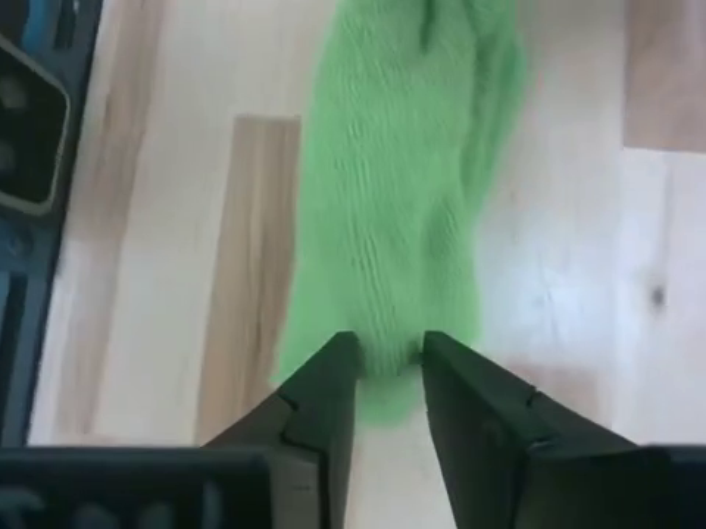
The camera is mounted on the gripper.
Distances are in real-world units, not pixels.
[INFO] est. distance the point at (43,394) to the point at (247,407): 0.07m
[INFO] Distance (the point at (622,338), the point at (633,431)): 0.03m
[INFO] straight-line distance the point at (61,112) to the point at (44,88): 0.01m
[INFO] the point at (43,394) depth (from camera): 0.16m
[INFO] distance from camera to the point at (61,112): 0.16m
